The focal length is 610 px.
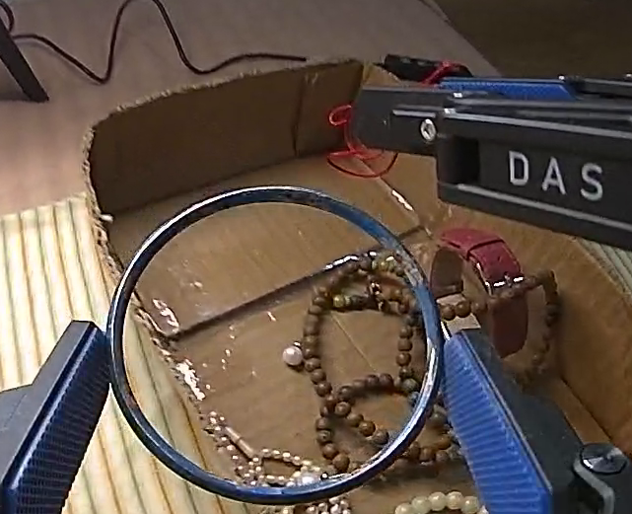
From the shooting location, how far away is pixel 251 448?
233 millimetres

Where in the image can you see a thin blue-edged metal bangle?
(273, 345)

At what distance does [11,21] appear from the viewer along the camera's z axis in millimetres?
404

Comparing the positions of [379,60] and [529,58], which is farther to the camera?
[529,58]

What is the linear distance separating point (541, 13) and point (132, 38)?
1.269 m

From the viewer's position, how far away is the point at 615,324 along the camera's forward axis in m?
0.247

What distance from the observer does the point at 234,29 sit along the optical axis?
44.5cm

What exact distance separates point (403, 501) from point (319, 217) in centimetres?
15.4

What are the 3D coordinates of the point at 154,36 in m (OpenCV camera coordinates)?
(-0.120, -0.162, 0.420)

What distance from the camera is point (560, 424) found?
0.090m

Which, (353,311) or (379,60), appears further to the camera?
(379,60)

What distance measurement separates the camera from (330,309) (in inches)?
11.21

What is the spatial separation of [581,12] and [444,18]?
45.28 inches

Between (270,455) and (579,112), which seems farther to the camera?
(270,455)

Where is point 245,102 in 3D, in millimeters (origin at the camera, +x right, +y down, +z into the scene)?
(-35, -78, 300)

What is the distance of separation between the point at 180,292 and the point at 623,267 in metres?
0.259

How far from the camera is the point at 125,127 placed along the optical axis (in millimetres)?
266

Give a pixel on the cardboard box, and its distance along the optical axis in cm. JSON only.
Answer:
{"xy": [198, 139], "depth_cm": 29.8}

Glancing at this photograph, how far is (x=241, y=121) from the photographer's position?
0.307 metres
